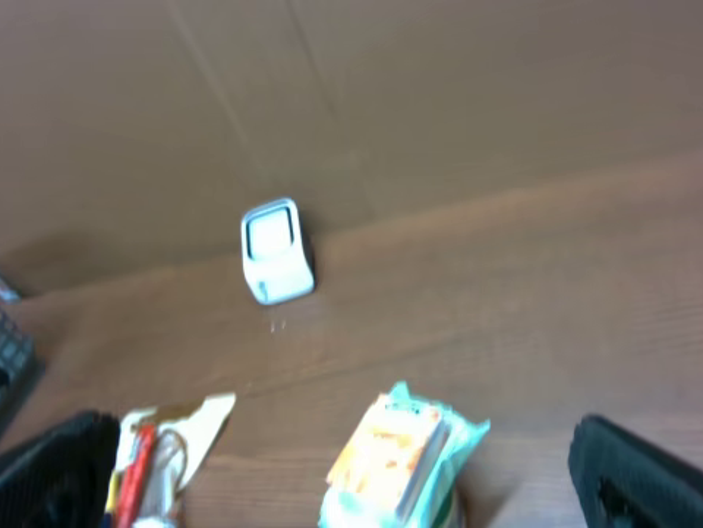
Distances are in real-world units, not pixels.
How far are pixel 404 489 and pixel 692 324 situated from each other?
33.2 centimetres

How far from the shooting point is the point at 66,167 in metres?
0.755

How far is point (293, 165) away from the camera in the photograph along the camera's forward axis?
2.304ft

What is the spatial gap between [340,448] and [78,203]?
631mm

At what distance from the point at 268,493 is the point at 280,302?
27.4 cm

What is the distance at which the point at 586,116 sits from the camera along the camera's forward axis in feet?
1.976

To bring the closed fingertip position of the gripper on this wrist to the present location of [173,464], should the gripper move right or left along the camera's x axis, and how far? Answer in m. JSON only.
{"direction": "left", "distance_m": 0.190}

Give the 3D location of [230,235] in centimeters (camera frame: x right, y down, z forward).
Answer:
(-20.7, -4.9, 81.1)

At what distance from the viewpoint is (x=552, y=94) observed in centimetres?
59.0

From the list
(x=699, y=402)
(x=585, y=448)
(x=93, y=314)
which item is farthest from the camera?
(x=93, y=314)

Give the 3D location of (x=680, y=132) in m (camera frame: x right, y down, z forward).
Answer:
(0.419, -0.167, 0.603)

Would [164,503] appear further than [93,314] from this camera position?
No

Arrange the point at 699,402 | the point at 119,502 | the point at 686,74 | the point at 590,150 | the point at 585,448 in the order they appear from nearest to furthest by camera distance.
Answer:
1. the point at 585,448
2. the point at 699,402
3. the point at 119,502
4. the point at 686,74
5. the point at 590,150

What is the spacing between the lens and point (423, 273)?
0.621 metres

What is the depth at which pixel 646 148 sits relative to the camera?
62.2 cm

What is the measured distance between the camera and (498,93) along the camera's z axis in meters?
0.596

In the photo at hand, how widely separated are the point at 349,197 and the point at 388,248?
0.108m

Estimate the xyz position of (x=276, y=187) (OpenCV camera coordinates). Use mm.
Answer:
(-116, -118, 731)

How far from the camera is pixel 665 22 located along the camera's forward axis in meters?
0.522

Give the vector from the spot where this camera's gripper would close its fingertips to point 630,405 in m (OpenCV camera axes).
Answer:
(0.242, 0.088, 0.315)

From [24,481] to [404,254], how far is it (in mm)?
607

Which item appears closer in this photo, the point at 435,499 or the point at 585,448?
the point at 585,448

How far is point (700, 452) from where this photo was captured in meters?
0.366

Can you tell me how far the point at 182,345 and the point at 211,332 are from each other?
4.7cm

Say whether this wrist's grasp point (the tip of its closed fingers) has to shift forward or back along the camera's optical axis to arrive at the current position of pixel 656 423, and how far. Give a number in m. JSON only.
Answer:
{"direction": "forward", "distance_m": 0.297}

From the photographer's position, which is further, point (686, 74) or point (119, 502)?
point (686, 74)

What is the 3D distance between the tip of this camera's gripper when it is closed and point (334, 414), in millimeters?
432
